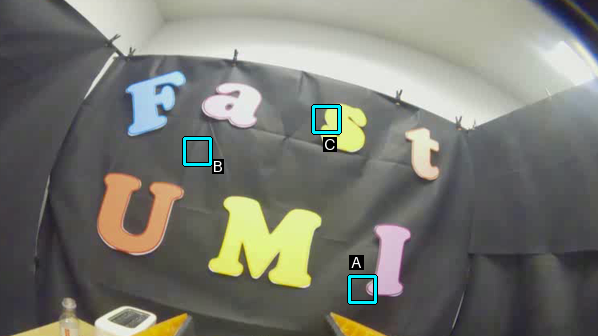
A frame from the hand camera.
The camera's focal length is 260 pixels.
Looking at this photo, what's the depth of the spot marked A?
Roughly 774mm.
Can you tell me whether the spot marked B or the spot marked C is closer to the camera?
The spot marked B.
